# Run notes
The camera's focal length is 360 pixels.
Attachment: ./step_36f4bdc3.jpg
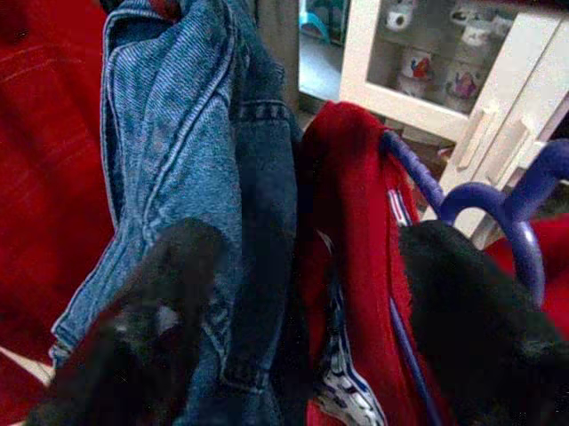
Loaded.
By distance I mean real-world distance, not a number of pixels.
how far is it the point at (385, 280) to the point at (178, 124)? approx. 0.142 meters
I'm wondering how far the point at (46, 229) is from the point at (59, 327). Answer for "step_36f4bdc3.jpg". approx. 0.242 meters
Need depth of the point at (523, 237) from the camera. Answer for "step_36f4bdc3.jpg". approx. 0.120 meters
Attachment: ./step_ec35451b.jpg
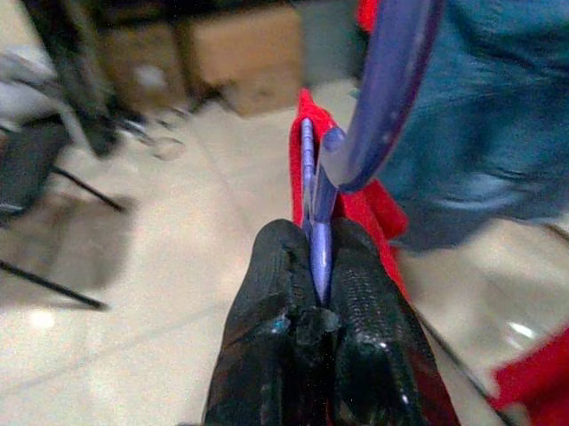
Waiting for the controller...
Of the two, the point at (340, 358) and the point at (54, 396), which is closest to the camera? the point at (340, 358)
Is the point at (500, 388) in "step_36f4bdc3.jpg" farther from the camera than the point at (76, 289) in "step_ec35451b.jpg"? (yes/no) no
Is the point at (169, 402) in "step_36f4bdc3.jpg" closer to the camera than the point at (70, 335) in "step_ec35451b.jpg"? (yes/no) yes
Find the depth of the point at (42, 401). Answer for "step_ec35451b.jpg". approx. 0.819 meters
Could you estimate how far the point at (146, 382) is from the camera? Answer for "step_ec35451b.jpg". approx. 0.834 meters
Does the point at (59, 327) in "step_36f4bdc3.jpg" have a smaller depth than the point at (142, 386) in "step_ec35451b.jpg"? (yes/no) yes
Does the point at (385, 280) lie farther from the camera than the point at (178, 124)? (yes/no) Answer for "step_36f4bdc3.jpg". yes
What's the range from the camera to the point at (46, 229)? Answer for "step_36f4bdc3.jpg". approx. 0.370 meters
